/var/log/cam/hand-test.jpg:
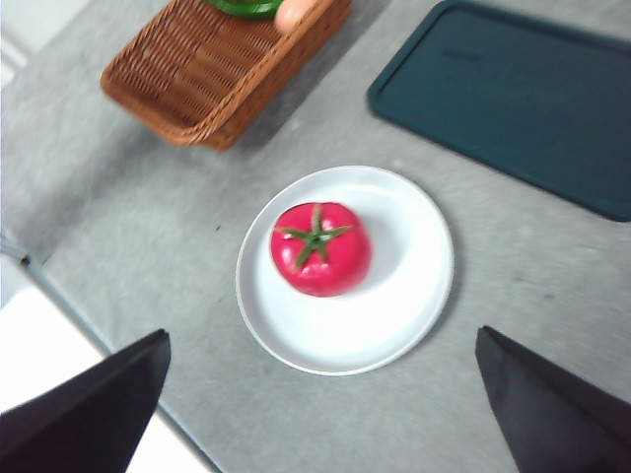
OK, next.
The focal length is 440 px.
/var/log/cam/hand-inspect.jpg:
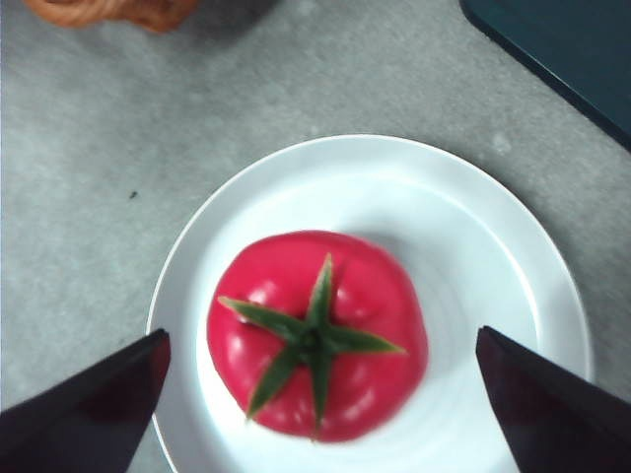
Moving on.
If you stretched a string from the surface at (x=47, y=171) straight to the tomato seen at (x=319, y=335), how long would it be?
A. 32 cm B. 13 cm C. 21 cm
C
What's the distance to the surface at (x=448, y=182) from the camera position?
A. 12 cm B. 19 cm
B
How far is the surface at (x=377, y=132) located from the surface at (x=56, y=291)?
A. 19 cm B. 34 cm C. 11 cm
A
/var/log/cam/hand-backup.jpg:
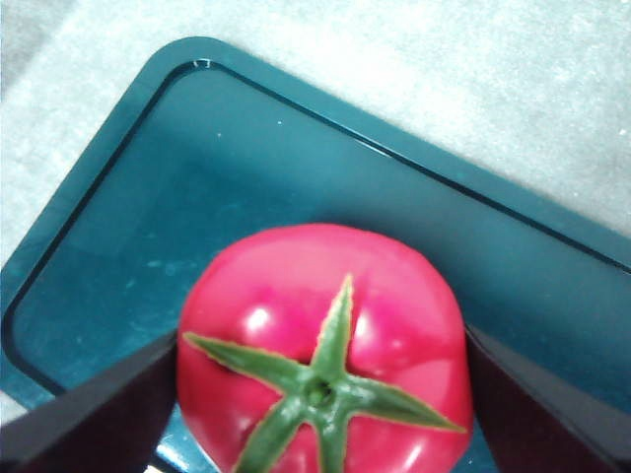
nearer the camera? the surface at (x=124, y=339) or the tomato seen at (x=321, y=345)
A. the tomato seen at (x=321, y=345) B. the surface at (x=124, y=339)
A
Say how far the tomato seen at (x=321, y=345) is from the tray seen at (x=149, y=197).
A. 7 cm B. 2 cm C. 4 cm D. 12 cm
D
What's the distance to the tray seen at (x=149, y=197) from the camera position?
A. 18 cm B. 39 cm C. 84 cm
A
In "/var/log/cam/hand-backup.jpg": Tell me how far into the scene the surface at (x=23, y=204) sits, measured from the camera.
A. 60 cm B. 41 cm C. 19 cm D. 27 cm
C
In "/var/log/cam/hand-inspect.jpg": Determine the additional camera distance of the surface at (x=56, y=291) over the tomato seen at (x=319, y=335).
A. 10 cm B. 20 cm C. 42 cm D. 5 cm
A
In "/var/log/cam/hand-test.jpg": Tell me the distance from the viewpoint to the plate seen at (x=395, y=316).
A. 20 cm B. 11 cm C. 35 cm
C
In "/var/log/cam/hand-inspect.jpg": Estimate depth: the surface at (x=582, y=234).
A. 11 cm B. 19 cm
B
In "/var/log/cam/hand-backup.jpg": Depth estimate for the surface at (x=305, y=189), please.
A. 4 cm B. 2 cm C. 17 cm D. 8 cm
C
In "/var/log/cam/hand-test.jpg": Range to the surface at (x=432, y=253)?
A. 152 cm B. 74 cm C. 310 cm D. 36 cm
D
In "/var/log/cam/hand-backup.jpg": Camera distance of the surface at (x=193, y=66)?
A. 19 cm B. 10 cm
A
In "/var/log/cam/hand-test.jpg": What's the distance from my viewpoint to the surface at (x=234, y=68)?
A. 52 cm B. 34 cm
A
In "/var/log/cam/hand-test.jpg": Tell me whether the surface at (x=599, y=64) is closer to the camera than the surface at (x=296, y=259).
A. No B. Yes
A
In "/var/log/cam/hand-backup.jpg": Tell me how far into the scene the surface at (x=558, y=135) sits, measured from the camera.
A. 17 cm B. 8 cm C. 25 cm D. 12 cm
A
